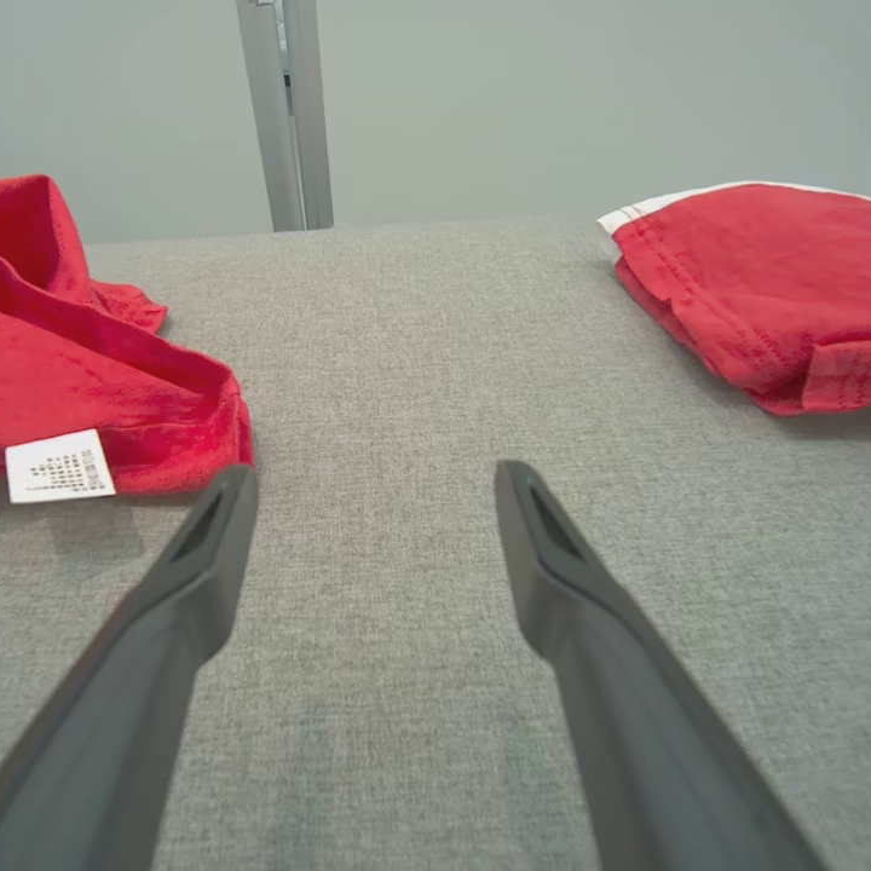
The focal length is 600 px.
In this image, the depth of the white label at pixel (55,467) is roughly 17.7 cm.
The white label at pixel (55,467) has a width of 2.7 cm.
